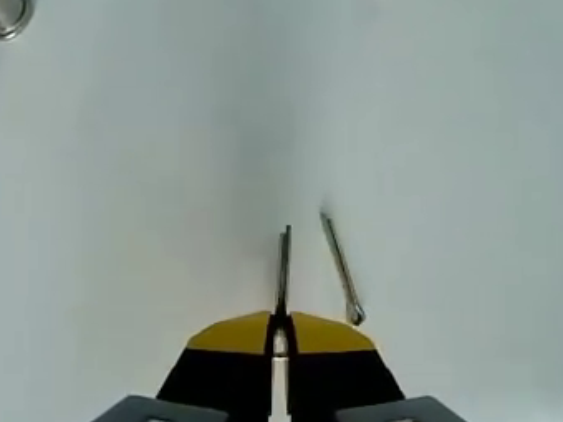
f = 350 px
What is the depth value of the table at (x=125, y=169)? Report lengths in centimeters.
~12.9 cm.
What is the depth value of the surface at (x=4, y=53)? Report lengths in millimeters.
~114 mm.
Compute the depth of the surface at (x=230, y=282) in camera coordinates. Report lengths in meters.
~0.138 m.
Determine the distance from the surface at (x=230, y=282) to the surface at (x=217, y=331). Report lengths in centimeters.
~4.1 cm.
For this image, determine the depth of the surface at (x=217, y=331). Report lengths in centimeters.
~9.8 cm.
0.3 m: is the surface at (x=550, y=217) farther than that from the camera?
Nope.
